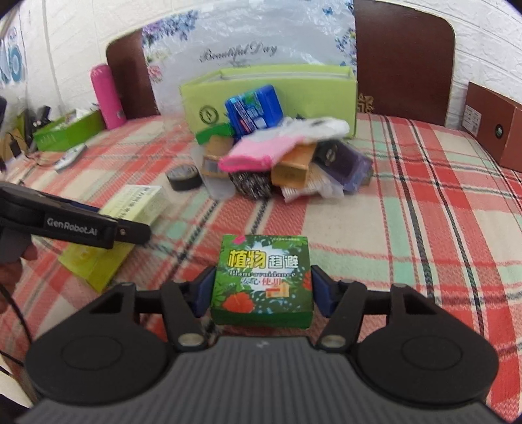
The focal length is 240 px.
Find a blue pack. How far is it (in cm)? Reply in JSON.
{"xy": [256, 109], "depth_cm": 28.5}
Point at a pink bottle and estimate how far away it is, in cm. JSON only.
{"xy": [102, 78], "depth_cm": 46.5}
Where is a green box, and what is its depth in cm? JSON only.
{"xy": [263, 280], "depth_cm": 12.5}
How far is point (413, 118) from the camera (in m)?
0.402
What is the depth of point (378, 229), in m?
0.203
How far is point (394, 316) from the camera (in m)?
0.062
